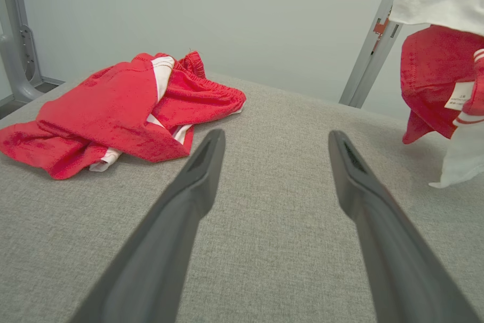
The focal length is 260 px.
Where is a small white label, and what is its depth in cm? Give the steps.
Position in the image: (457, 96)
Endpoints: (453, 109), (467, 81)
Span in the image = sqrt((467 - 453)**2 + (109 - 81)**2) = 31 px
True span ~ 3.0 cm
Distance = focal length * true span / span in the image = 260 * 3.0 / 31 = 25.2 cm
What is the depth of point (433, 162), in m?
0.36
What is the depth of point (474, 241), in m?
0.26
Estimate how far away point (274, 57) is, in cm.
73.6
